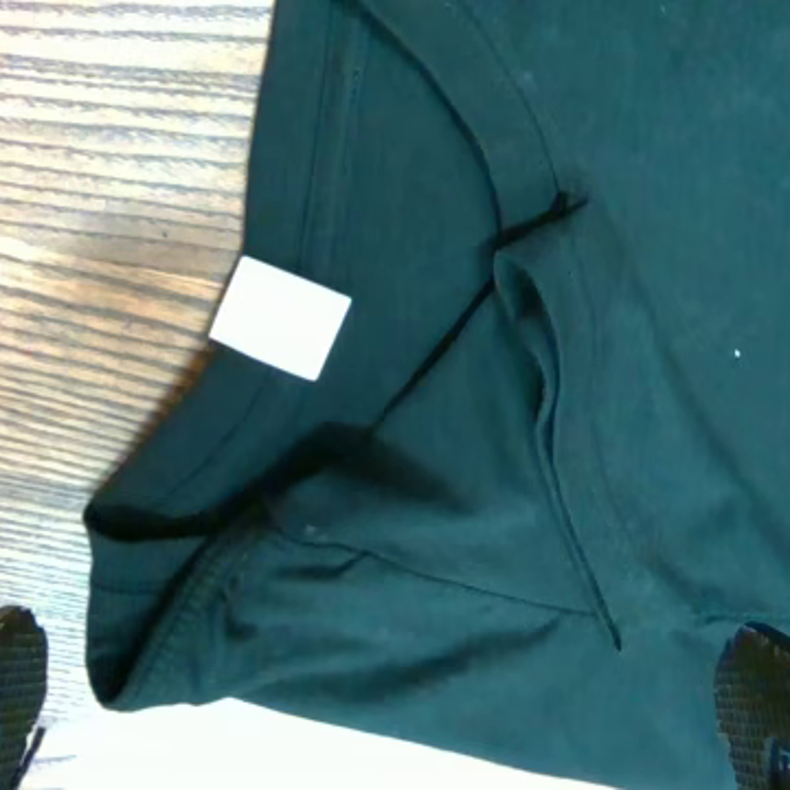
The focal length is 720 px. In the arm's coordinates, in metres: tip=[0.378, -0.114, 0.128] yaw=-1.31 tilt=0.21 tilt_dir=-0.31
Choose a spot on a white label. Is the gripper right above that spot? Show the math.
White label: pixel (279, 319)
Where the gripper would land: (335, 383)
Gap right in the image ~ -0.017 m
Gap up in the image ~ 0.021 m
Image right, in the arm's axes = (cos(yaw), sin(yaw)) = (cos(-1.31), sin(-1.31)) = (0.258, -0.966)
Image up, in the arm's axes = (-sin(yaw), cos(yaw)) = (0.966, 0.258)
Move = gap right * image right + gap up * image up = -0.017 * (0.258, -0.966) + 0.021 * (0.966, 0.258) = (0.016, 0.022) m
Goal = tip + move = (0.378, -0.114) + (0.016, 0.022) = (0.394, -0.092) m
Length of the move = sqrt(0.016**2 + 0.022**2) = 0.027 m
Lined up (within 0.02 m)? 0.027 >= 0.02, so no
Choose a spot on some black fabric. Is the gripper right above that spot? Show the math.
Black fabric: pixel (687, 413)
Where the gripper would land: (335, 383)
Gap right in the image ~ 0.117 m
Gap up in the image ~ -0.012 m
Image right, in the arm's axes = (cos(yaw), sin(yaw)) = (cos(-1.31), sin(-1.31)) = (0.258, -0.966)
Image up, in the arm's axes = (-sin(yaw), cos(yaw)) = (0.966, 0.258)
Move = gap right * image right + gap up * image up = 0.117 * (0.258, -0.966) + (-0.012) * (0.966, 0.258) = (0.019, -0.116) m
Goal = tip + move = (0.378, -0.114) + (0.019, -0.116) = (0.397, -0.230) m
Length of the move = sqrt(0.019**2 + (-0.116)**2) = 0.118 m
Lined up (within 0.02 m)? 0.118 >= 0.02, so no
